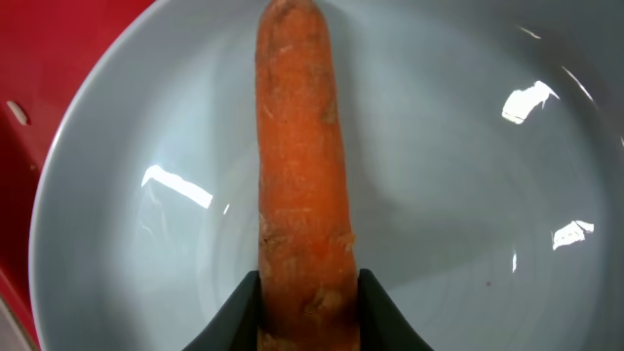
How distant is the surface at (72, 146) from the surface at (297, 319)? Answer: 72 mm
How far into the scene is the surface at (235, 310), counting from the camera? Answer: 69 mm
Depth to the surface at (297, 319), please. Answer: 74 mm
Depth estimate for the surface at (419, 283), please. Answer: 102 mm
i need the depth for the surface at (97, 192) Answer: 89 mm
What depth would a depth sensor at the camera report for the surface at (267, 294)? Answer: 77 mm
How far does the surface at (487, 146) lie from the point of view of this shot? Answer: 94 mm
